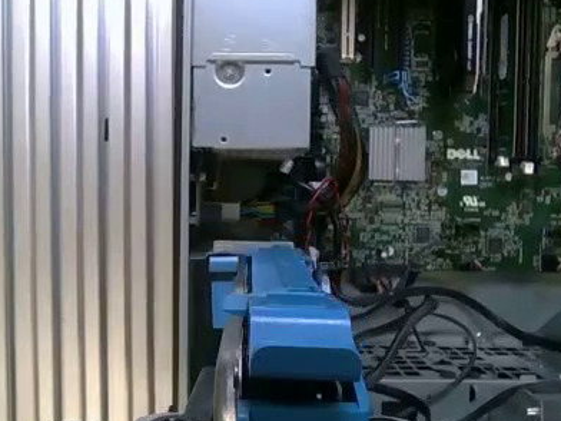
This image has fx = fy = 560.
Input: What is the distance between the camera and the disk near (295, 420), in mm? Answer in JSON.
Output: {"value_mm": 96}
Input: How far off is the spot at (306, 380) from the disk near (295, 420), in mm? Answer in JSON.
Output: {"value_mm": 9}
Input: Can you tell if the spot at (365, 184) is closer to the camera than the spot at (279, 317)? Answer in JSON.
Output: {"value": false}
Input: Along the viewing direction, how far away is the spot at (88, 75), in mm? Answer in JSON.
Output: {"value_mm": 452}
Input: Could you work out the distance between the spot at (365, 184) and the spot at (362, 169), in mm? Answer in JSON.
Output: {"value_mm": 63}
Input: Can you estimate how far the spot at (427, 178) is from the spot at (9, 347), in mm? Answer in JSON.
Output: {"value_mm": 372}
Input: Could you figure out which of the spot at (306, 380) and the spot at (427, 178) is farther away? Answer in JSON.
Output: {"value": "spot at (427, 178)"}
